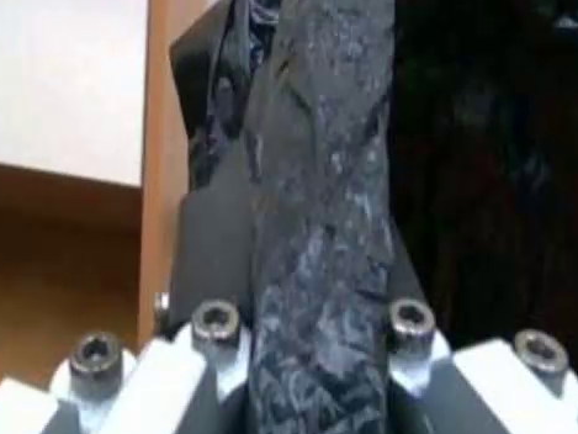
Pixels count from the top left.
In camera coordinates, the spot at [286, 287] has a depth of 10 centimetres.
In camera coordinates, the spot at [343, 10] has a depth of 13 centimetres.
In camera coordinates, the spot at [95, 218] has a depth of 78 centimetres.
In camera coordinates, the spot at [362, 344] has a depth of 9 centimetres.
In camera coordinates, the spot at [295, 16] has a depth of 13 centimetres.
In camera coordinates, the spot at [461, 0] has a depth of 19 centimetres.
